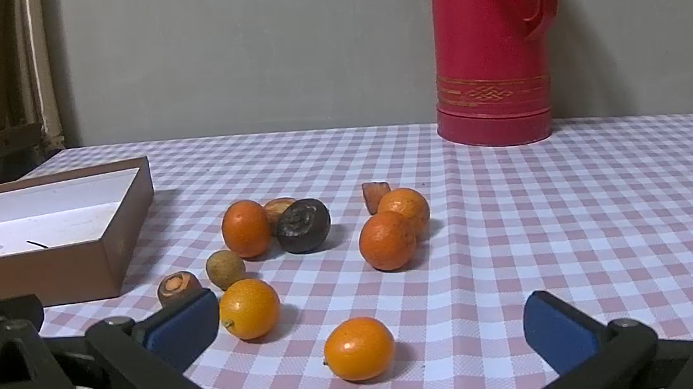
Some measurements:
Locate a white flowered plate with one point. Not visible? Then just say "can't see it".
can't see it
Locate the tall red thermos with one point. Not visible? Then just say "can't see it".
[492, 7]
